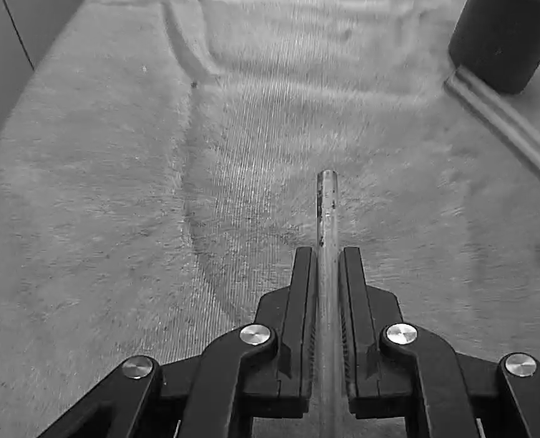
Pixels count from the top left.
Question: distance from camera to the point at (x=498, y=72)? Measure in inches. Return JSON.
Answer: {"estimate_in": 9.0}

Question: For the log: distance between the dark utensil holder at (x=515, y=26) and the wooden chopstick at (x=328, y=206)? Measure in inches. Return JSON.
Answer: {"estimate_in": 7.7}

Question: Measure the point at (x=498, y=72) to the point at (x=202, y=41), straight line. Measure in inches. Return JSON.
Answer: {"estimate_in": 8.7}

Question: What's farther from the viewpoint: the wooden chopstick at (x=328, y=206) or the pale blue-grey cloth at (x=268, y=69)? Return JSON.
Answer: {"estimate": "pale blue-grey cloth"}

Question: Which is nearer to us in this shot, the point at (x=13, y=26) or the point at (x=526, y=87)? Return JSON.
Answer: {"estimate": "point at (x=526, y=87)"}

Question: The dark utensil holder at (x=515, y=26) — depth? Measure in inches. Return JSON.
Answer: {"estimate_in": 7.6}

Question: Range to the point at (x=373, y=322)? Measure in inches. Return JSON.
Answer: {"estimate_in": 3.2}

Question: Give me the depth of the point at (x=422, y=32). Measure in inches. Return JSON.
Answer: {"estimate_in": 10.7}

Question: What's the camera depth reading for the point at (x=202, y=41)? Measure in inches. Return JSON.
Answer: {"estimate_in": 10.1}

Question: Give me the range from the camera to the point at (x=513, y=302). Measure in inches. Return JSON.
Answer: {"estimate_in": 6.9}

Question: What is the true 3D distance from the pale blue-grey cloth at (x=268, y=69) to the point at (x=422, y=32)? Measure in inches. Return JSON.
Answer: {"estimate_in": 5.5}

